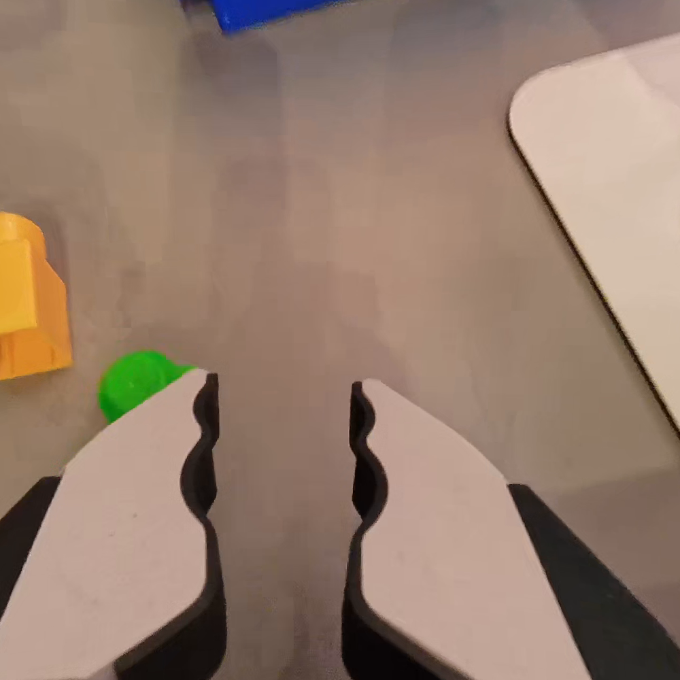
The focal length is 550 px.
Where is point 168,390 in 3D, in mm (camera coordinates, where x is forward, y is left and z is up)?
(115, 38, -12)

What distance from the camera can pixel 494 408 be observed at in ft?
0.679

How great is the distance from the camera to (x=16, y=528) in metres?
0.076

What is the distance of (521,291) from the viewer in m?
0.230

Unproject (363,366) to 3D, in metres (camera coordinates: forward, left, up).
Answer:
(0.213, -0.008, -0.012)

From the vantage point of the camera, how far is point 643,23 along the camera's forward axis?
0.983 feet

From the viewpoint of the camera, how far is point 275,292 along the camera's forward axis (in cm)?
22.6

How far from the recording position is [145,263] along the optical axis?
0.754 ft

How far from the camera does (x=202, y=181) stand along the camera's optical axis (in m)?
0.250

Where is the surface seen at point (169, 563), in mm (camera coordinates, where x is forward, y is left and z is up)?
(72, 24, -32)

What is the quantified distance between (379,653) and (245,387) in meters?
0.147

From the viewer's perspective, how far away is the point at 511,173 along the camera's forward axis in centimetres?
25.7

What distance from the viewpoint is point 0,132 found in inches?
10.21
